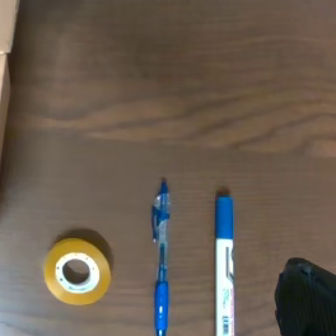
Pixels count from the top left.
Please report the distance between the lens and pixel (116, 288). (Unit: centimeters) 37.7
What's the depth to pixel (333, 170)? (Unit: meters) 0.458
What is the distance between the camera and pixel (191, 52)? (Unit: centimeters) 41.7
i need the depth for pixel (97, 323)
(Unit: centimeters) 36.9
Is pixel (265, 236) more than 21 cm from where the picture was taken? yes
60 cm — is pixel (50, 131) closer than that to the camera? yes
